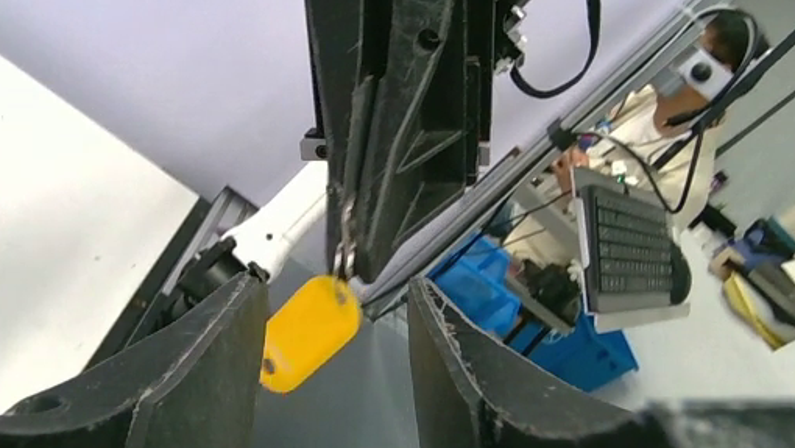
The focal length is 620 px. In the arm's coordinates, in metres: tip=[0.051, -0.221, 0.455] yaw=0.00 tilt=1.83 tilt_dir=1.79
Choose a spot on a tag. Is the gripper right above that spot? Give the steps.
Tag: at (310, 331)
Going straight down, the gripper lands: below the picture
Gap right in the picture ≈ 0.014 m
Gap up in the picture ≈ 0.019 m
Picture right, in the arm's axes = (cos(yaw), sin(yaw)) = (cos(0.00), sin(0.00)) = (1.000, 0.000)
Picture up, in the arm's axes = (-sin(yaw), cos(yaw)) = (0.000, 1.000)
Move = gap right × picture right + gap up × picture up = 0.014 × (1.000, 0.000) + 0.019 × (0.000, 1.000) = (0.014, 0.019) m
Goal = tip + move = (0.051, -0.221) + (0.014, 0.019) = (0.065, -0.202) m
Length of the move = √(0.014² + 0.019²) = 0.024 m
Lined up (within 0.02 m)? 0.024 ≥ 0.02, so no
